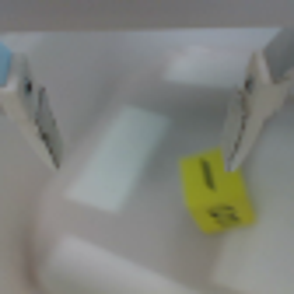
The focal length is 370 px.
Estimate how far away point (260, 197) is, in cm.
24.9
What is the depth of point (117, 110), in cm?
32.7
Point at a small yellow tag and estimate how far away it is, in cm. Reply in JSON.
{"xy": [211, 190], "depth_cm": 22.2}
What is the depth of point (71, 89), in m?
0.333
